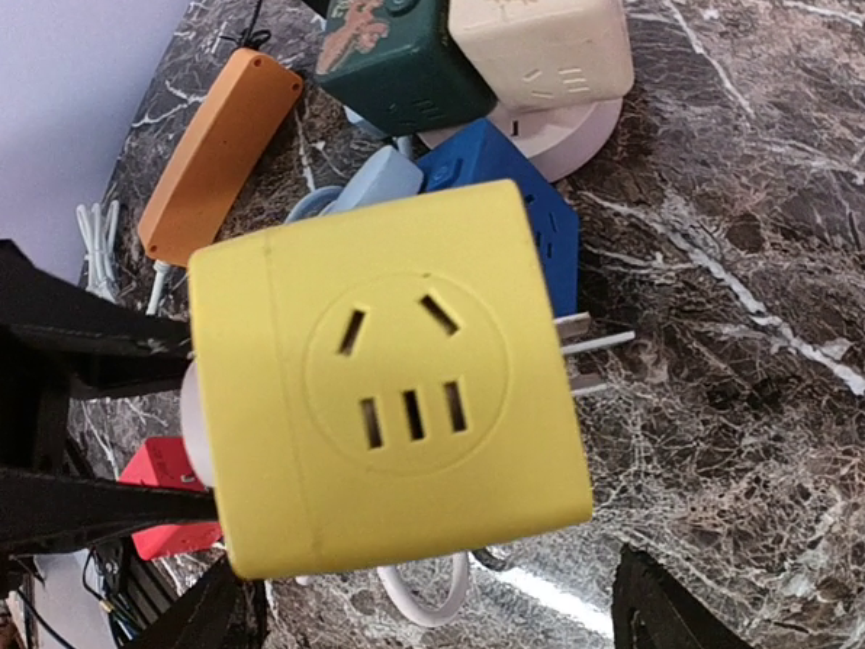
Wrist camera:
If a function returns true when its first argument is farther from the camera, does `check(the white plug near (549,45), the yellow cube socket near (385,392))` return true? yes
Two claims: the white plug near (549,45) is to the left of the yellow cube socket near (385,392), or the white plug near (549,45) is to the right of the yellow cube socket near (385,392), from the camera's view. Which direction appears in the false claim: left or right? left
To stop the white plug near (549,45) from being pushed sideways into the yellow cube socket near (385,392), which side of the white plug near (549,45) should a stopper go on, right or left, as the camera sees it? left
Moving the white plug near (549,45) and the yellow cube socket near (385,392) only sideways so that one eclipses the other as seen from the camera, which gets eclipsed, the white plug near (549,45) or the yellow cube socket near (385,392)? the white plug
